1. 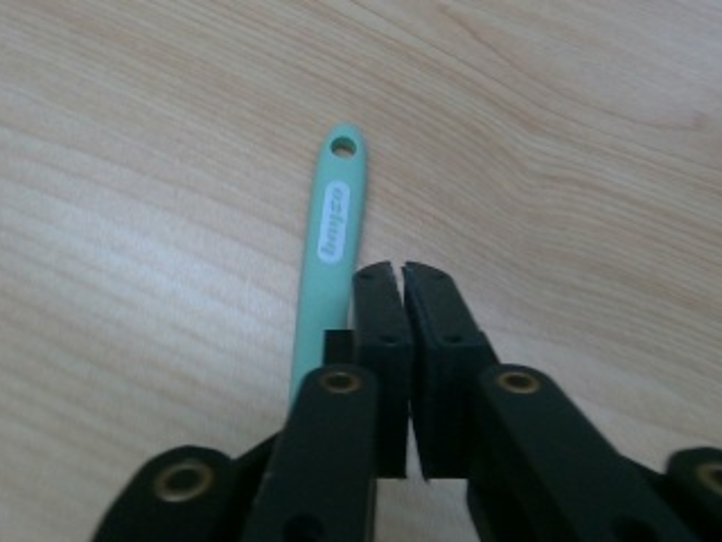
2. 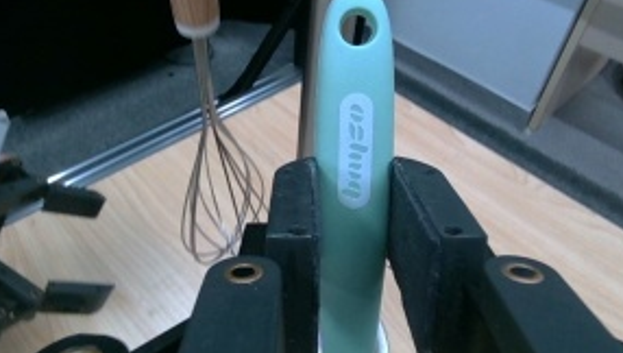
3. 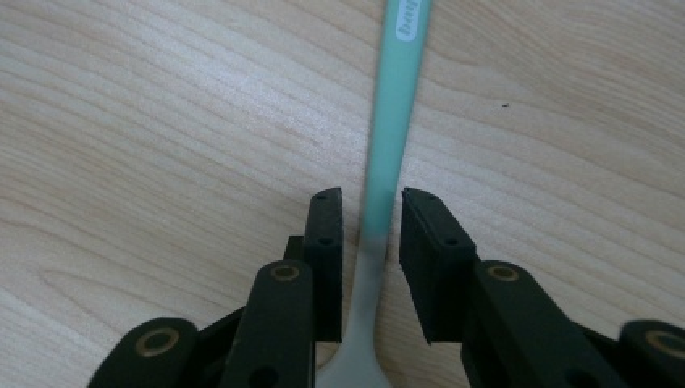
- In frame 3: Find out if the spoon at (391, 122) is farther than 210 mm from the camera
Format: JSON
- {"answer": false}
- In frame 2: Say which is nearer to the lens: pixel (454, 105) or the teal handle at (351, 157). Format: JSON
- {"answer": "teal handle at (351, 157)"}
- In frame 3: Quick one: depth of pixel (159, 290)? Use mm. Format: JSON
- {"answer_mm": 116}
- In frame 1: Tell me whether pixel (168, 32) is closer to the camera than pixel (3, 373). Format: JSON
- {"answer": false}
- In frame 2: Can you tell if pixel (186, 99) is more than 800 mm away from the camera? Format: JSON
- {"answer": true}
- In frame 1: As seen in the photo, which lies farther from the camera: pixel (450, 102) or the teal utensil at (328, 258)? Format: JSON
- {"answer": "pixel (450, 102)"}
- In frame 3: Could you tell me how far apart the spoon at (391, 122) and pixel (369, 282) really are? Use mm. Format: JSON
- {"answer_mm": 52}
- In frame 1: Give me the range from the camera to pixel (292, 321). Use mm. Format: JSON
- {"answer_mm": 134}
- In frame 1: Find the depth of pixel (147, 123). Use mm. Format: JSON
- {"answer_mm": 148}
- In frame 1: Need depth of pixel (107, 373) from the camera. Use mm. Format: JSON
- {"answer_mm": 126}
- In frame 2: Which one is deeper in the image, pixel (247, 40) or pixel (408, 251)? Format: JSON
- {"answer": "pixel (247, 40)"}
